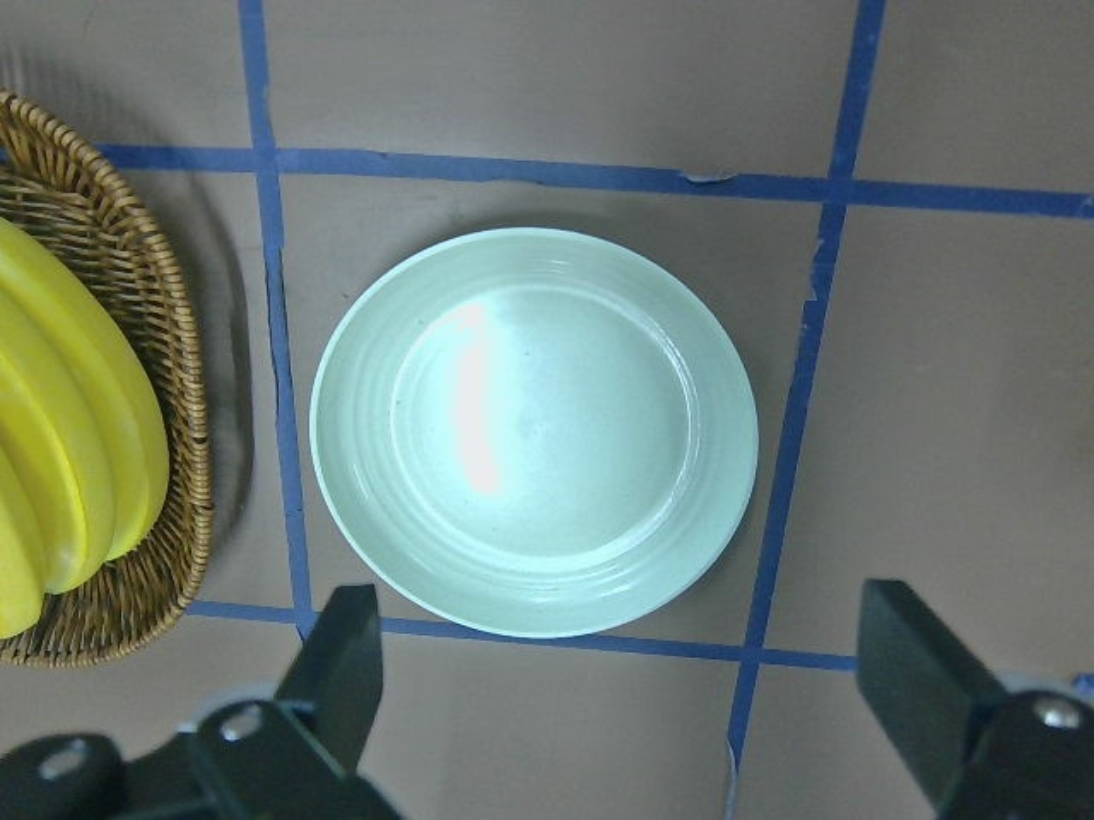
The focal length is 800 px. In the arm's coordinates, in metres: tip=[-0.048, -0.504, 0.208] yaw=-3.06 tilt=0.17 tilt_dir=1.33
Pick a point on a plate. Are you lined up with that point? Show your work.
Plate: at (534, 426)
Where the gripper would land: (621, 331)
Gap right in the image ~ -0.040 m
Gap up in the image ~ -0.046 m
Image right, in the arm's axes = (cos(yaw), sin(yaw)) = (cos(-3.06), sin(-3.06)) = (-0.997, -0.082)
Image up, in the arm's axes = (-sin(yaw), cos(yaw)) = (0.082, -0.997)
Move = gap right * image right + gap up * image up = -0.040 * (-0.997, -0.082) + (-0.046) * (0.082, -0.997) = (0.036, 0.049) m
Goal = tip + move = (-0.048, -0.504) + (0.036, 0.049) = (-0.012, -0.455) m
Distance to move = sqrt(0.036**2 + 0.049**2) = 0.061 m
Lined up (within 0.02 m)? 0.061 >= 0.02, so no
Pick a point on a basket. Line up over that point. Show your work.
Basket: at (62, 192)
Where the gripper would land: (621, 331)
Gap right in the image ~ -0.236 m
Gap up in the image ~ 0.062 m
Image right, in the arm's axes = (cos(yaw), sin(yaw)) = (cos(-3.06), sin(-3.06)) = (-0.997, -0.082)
Image up, in the arm's axes = (-sin(yaw), cos(yaw)) = (0.082, -0.997)
Move = gap right * image right + gap up * image up = -0.236 * (-0.997, -0.082) + 0.062 * (0.082, -0.997) = (0.240, -0.042) m
Goal = tip + move = (-0.048, -0.504) + (0.240, -0.042) = (0.192, -0.546) m
Distance to move = sqrt(0.240**2 + (-0.042)**2) = 0.244 m
Lined up before the move (within 0.02 m)? 0.244 >= 0.02, so no
